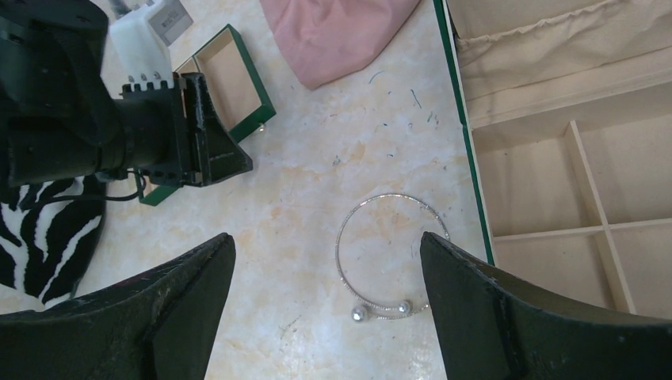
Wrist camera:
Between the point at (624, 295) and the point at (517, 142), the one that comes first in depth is the point at (624, 295).
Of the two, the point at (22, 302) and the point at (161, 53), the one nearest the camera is the point at (161, 53).
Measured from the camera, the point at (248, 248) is 380 mm away.
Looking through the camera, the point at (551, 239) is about 256 mm away.
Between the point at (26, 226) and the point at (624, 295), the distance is 660 mm.
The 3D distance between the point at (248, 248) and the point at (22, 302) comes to 449 mm.
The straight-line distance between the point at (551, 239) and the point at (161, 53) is 334 mm.
